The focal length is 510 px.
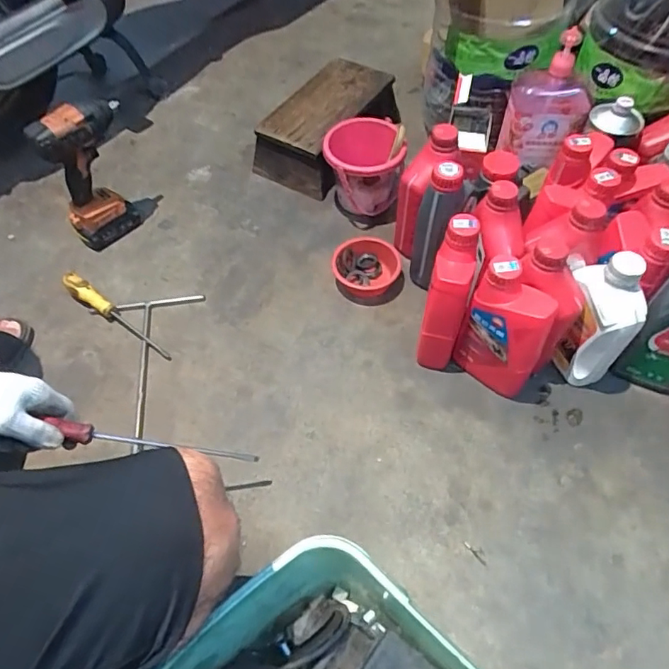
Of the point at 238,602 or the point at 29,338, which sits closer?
the point at 238,602

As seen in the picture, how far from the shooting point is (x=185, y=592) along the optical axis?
34.7cm

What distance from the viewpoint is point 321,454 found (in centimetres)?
74.5

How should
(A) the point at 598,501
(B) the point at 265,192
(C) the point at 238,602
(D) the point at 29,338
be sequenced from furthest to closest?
(B) the point at 265,192 → (D) the point at 29,338 → (A) the point at 598,501 → (C) the point at 238,602

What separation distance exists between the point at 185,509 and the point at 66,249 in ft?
2.705

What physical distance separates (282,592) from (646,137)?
35.83 inches

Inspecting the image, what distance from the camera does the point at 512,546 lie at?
26.02 inches

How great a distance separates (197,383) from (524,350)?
1.641 feet

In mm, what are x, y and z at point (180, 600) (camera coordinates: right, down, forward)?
(-105, 181, 346)

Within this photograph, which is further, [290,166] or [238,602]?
[290,166]

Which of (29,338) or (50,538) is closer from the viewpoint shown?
(50,538)

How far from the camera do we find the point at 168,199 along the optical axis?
106.3 centimetres

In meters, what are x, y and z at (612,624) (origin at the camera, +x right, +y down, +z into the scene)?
(0.334, 0.347, 0.609)

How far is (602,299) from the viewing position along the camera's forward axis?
26.14 inches

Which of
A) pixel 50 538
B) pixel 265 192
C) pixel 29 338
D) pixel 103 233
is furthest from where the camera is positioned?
pixel 265 192

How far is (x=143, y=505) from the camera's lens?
0.357m

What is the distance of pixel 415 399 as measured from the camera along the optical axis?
0.788m

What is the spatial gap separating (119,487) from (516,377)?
55.8cm

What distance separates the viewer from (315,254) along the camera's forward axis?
0.949 meters

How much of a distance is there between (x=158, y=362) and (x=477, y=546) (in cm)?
55.8

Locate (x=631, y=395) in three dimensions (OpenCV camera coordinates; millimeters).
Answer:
(463, 95, 790)

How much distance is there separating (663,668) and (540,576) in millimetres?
151

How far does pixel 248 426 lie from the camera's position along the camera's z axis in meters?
0.771
